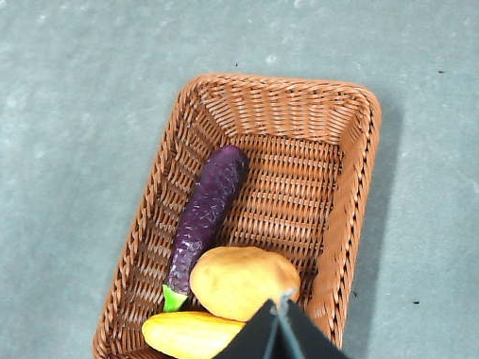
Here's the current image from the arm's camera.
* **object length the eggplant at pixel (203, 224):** 14.0cm
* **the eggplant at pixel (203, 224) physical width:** 3.6cm
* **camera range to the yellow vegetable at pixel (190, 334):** 33.8cm
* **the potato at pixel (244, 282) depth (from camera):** 32.5cm
